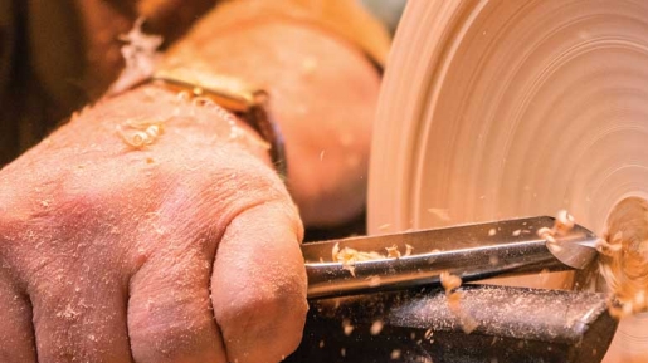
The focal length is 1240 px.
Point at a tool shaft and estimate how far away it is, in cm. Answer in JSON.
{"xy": [441, 256], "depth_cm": 40.7}
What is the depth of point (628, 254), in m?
0.40
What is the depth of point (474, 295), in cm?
40.3
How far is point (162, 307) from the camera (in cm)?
39.0
